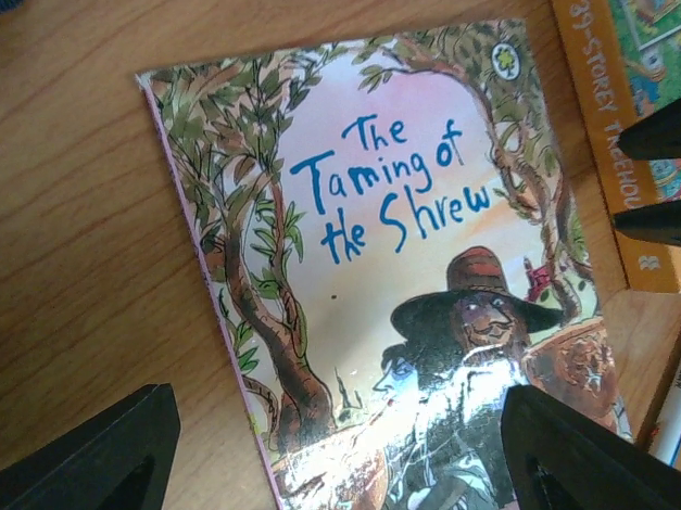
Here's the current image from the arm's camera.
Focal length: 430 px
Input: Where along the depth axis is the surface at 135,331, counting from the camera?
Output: The distance between the lens and the surface at 135,331 is 0.114 m.
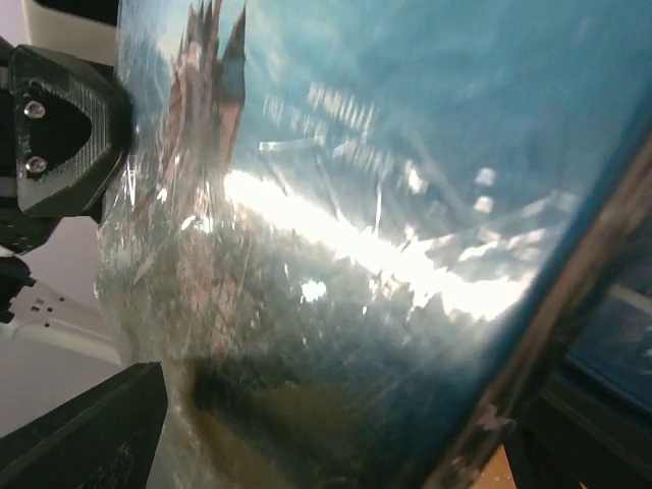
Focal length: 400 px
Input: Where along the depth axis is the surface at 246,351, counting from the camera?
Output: The distance between the lens and the surface at 246,351 is 0.087 m.
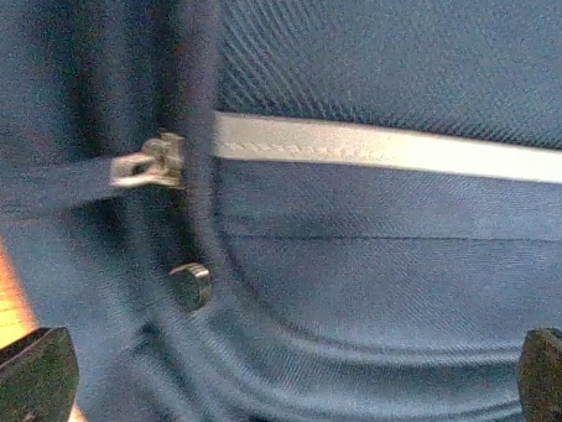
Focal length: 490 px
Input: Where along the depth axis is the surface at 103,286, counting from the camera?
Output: The distance between the lens and the surface at 103,286 is 0.164 m.
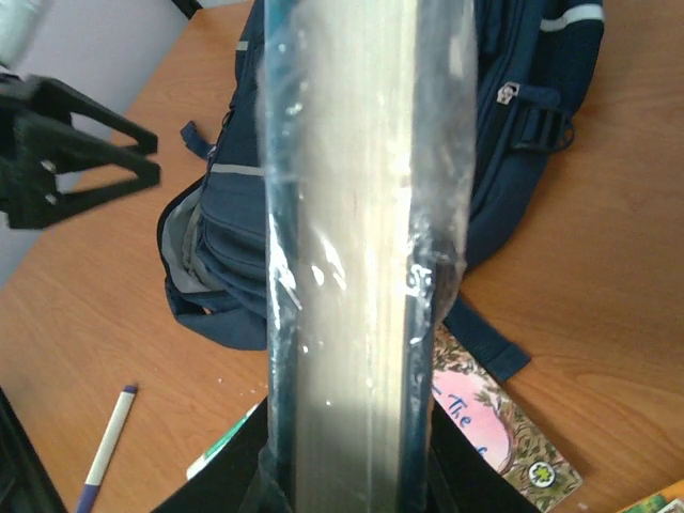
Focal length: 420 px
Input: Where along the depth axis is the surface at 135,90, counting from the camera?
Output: The distance between the lens and the surface at 135,90 is 0.812 m.
